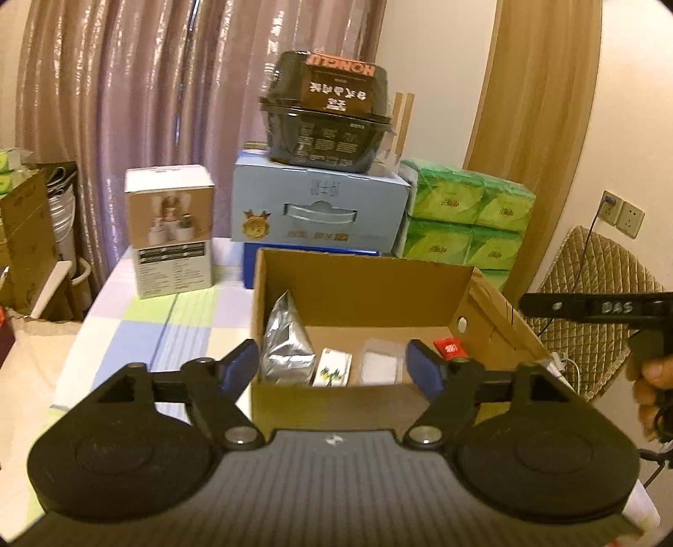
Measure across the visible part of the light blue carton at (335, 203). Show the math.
Real size ≈ 26.1 cm
Opposite edges: (232, 194), (404, 209)
Apparent size = √((404 - 232)² + (209 - 194)²) = 173 px
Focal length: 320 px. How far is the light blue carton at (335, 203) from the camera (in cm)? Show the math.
Distance = focal length × real size / apparent size = 320 × 26.1 / 173 = 48.3 cm
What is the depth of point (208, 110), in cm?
113.0
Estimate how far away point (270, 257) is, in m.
0.383
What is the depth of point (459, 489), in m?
0.043
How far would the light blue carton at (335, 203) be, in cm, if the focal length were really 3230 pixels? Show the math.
Distance = focal length × real size / apparent size = 3230 × 26.1 / 173 = 487.3 cm
